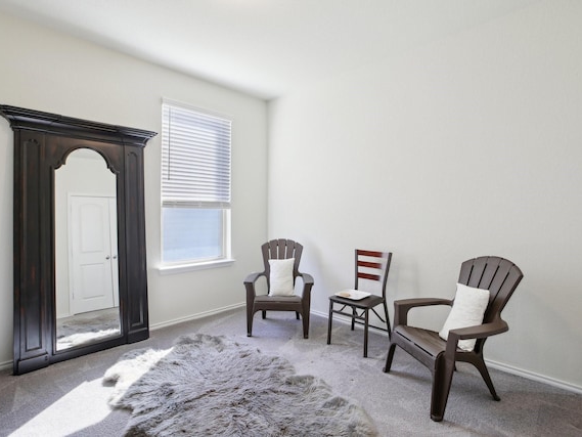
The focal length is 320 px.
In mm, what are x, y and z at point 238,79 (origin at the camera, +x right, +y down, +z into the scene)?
(-643, -1706, 3903)

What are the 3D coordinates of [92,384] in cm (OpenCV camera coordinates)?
(-152, 126, 240)

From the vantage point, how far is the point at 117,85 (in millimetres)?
3211

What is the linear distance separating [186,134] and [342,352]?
9.75ft

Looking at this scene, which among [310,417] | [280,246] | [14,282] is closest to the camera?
[310,417]

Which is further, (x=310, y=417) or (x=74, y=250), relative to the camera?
(x=74, y=250)

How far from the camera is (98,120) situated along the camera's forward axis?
308 centimetres

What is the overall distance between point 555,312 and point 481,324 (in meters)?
0.75

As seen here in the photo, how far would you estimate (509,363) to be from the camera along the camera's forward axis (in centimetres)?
274

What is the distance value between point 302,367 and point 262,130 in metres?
3.23

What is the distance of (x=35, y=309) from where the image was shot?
260 cm

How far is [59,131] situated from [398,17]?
3.06m

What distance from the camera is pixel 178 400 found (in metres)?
2.17

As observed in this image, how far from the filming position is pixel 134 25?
2746 mm

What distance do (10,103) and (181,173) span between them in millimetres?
1617

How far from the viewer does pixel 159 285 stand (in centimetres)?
355

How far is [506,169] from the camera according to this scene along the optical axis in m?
2.73

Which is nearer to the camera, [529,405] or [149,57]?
[529,405]

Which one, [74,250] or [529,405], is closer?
[529,405]

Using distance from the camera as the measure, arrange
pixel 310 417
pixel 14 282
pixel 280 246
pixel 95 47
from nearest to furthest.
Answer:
pixel 310 417 → pixel 14 282 → pixel 95 47 → pixel 280 246

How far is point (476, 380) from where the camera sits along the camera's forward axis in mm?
2578

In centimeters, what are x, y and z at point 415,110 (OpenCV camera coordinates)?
(125, -109, 324)

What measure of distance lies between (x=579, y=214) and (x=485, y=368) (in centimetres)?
134
